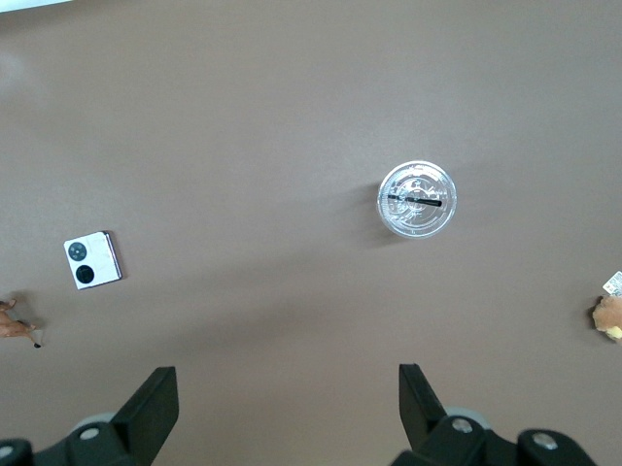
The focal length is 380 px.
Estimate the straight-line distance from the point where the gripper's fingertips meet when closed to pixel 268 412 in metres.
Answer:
0.555

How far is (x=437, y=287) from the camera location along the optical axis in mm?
618

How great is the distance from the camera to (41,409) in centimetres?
67.3

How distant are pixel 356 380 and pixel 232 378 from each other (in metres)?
0.213

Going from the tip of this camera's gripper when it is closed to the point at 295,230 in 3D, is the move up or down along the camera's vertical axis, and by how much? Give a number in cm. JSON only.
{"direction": "up", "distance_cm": 6.6}

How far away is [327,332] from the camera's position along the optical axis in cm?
63.5

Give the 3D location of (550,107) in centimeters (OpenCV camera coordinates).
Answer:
(36.9, -19.8, 57.9)

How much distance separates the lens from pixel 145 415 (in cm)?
12.0

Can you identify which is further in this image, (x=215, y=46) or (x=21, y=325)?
(x=21, y=325)

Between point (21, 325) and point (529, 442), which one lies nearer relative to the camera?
point (529, 442)

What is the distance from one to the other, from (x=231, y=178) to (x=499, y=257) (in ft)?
1.490

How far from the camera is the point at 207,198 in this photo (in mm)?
621

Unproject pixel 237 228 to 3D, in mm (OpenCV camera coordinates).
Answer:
(-126, -10, 624)

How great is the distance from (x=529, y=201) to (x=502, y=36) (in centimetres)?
25.9

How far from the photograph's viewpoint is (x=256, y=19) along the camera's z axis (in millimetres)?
588

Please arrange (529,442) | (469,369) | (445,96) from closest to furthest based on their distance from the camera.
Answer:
(529,442)
(445,96)
(469,369)

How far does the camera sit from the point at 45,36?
60.6 cm

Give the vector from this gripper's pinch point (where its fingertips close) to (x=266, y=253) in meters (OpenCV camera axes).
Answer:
(-0.067, -0.028, 0.462)

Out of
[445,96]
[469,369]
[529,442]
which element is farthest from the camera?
[469,369]

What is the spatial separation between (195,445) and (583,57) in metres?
0.904

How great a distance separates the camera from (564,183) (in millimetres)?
590

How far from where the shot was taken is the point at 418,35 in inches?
22.77

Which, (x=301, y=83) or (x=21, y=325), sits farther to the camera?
(x=21, y=325)

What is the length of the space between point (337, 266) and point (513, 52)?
43.1 centimetres

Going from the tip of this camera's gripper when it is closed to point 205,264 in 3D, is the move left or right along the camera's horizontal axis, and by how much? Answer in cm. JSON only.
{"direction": "left", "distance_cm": 17.1}

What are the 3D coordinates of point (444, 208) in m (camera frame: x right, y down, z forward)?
(0.182, -0.036, 0.521)

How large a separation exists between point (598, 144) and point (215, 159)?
60.6 centimetres
